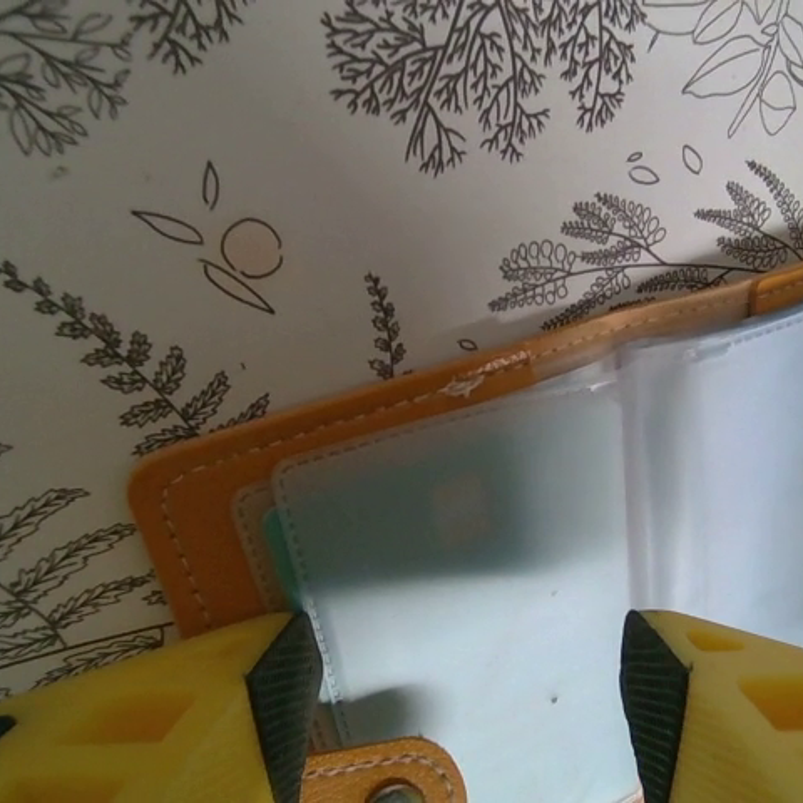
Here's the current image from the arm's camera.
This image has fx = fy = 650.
Prompt: The card holder at (467,552) is the target. How far do I shift sideways and vertically to align (millimetres)? Number only. Positive means right and up.
Response: +0, +8

Prompt: gripper pushed 20 millimeters where it points... still short of the card holder at (467,552)? (Y/N)
Response: N

